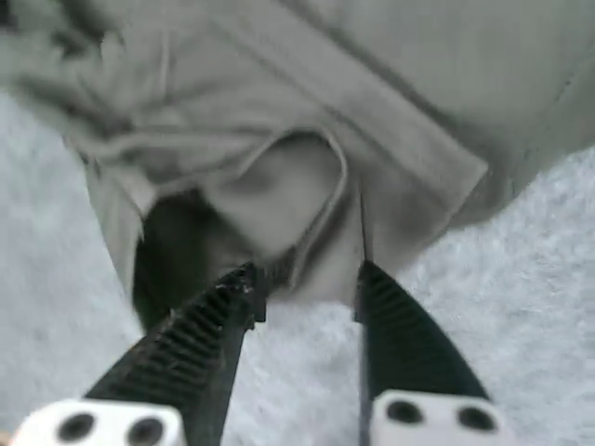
what is distance of the surface at (407, 33) to the camera
Answer in cm. Answer: 13.1
Estimate depth: the surface at (563, 291). Answer in cm. Answer: 18.4
depth of the surface at (524, 75)
Answer in cm. Answer: 13.3
Need the closer of the surface at (66, 36) and the surface at (469, 423) to the camera. Answer: surface at (469, 423)
